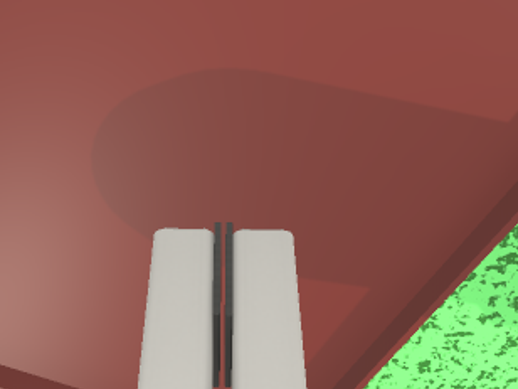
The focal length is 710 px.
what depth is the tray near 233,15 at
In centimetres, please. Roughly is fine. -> The camera is 16cm from the tray near 233,15.
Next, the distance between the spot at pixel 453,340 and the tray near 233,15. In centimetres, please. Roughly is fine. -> About 13cm.
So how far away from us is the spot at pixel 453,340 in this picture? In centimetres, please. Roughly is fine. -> It's 23cm away.
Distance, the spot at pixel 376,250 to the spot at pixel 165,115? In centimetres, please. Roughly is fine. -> Close to 7cm.
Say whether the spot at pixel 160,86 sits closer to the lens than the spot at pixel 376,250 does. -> yes
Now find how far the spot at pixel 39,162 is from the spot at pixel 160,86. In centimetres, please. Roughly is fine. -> Close to 4cm.
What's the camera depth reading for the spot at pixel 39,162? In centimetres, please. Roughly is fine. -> 19cm from the camera.
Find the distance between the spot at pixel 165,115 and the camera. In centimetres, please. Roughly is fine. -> It's roughly 18cm from the lens.
